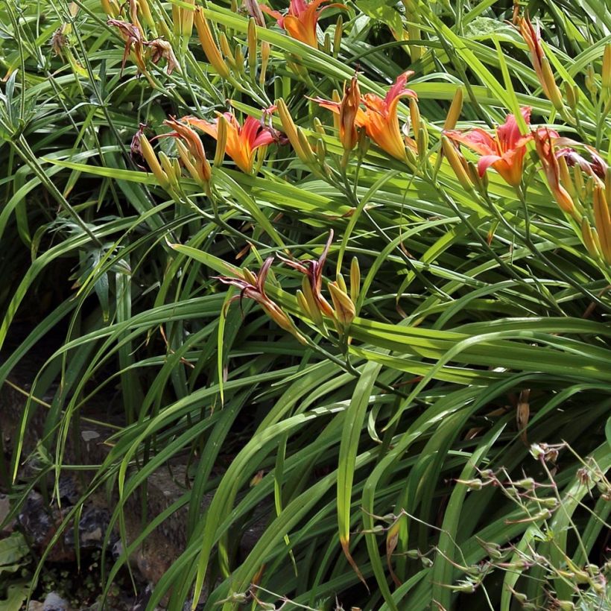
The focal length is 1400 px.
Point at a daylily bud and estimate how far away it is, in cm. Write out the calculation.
Location: (349, 115)
Edges: (346, 150), (355, 74)
Size in the image = sqrt((355 - 346)**2 + (150 - 74)**2) = 77 px
True size ~ 7.3 cm
Distance from the camera = focal length * true size / size in the image = 1400 * 7.3 / 77 = 132.7 cm
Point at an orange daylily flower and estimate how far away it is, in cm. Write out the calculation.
Location: (381, 115)
Edges: (315, 97), (404, 143)
Size in the image = sqrt((404 - 315)**2 + (143 - 97)**2) = 100 px
True size ~ 9.8 cm
Distance from the camera = focal length * true size / size in the image = 1400 * 9.8 / 100 = 137.2 cm
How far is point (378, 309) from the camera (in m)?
1.807
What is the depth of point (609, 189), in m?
1.246
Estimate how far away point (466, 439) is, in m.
1.600
